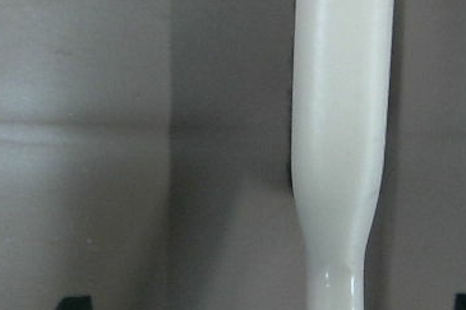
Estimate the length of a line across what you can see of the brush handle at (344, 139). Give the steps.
Real span ≈ 3.7 cm
Edge pixels: (293, 137), (384, 141)
Span in the image = √((384 − 293)² + (141 − 137)²) = 91 px
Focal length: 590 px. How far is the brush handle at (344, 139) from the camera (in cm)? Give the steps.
Distance = focal length × real span / span in the image = 590 × 3.7 / 91 = 24.0 cm
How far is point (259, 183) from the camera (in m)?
0.30
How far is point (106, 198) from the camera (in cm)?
29.7
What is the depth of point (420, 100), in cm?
29.5
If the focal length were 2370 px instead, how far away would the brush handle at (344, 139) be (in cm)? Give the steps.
Distance = focal length × real span / span in the image = 2370 × 3.7 / 91 = 96.4 cm
